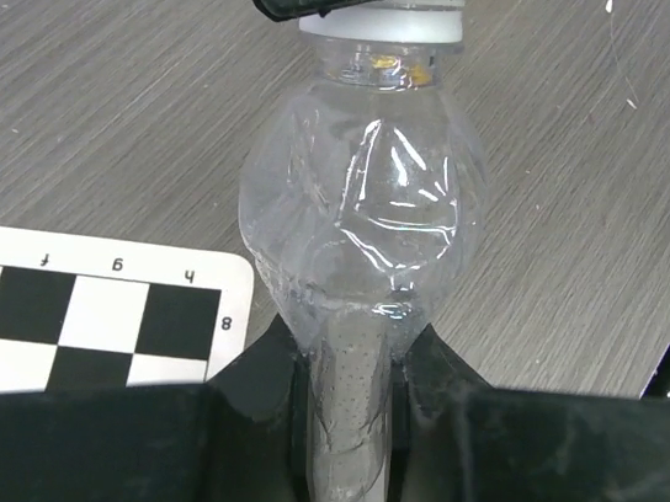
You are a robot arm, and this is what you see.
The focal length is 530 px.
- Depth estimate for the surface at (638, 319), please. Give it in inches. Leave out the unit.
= 11.8
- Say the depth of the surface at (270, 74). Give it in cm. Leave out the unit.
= 32.9
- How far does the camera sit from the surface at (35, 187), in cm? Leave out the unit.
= 29.4
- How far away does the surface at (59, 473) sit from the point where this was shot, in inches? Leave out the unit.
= 1.3
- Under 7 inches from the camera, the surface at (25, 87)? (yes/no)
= No.
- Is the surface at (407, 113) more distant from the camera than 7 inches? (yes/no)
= No.
